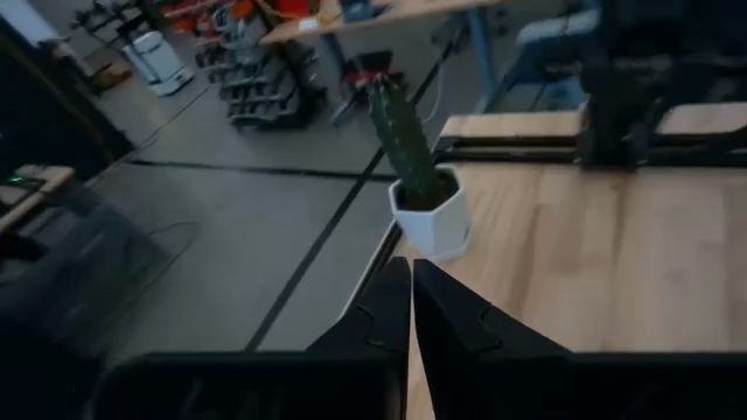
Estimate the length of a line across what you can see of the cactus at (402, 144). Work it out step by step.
Real size ≈ 6.6 cm
Opposite edges: (384, 151), (424, 136)
Size in the image = sqrt((424 - 384)^2 + (151 - 136)^2) = 43 px
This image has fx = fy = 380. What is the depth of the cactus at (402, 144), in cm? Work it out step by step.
Distance from the camera = focal length * real size / size in the image = 380 * 6.6 / 43 = 58.3 cm
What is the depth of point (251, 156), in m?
3.389
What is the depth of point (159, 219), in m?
3.180
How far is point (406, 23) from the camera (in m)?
4.137
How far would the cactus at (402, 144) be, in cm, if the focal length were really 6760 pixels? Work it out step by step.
Distance from the camera = focal length * real size / size in the image = 6760 * 6.6 / 43 = 1037.6 cm
